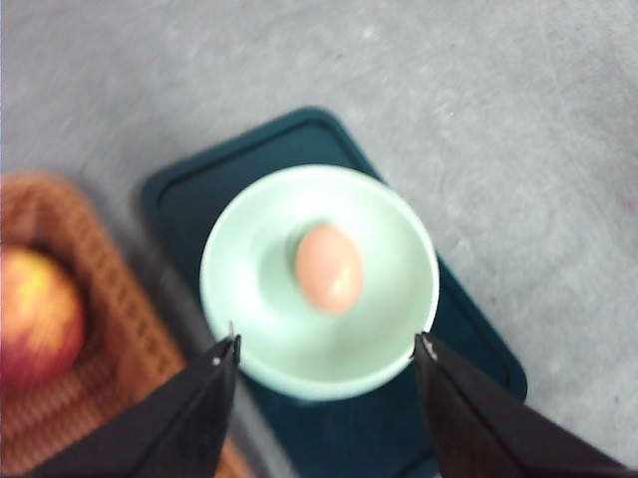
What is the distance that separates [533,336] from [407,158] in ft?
0.548

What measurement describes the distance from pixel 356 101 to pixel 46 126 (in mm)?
239

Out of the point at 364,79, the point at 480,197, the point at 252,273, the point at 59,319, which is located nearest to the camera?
the point at 59,319

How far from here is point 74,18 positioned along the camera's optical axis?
0.374 metres

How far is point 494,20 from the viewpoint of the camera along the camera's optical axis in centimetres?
44.4

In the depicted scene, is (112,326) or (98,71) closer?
(112,326)

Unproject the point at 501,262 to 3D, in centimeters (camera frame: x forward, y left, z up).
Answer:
(35.3, -13.2, -1.9)

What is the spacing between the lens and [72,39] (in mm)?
366

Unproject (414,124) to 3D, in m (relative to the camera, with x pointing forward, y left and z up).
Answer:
(0.386, -0.070, 0.097)

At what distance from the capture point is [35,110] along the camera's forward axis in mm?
339

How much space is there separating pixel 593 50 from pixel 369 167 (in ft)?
0.922

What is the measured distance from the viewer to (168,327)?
29.9 centimetres

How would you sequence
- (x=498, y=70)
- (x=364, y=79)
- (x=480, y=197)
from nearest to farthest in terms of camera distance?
(x=480, y=197) → (x=364, y=79) → (x=498, y=70)

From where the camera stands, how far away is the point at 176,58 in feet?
1.229

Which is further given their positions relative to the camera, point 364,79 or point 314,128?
point 364,79

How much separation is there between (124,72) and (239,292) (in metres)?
0.212

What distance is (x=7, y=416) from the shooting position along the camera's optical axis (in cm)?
25.6

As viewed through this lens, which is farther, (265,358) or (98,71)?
(98,71)

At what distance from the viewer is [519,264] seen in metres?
0.354

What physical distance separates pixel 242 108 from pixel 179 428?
319 millimetres

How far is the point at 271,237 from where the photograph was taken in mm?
309

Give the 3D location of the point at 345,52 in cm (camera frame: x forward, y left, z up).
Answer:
(40.3, -1.2, 16.5)

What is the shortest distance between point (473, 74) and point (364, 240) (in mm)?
209
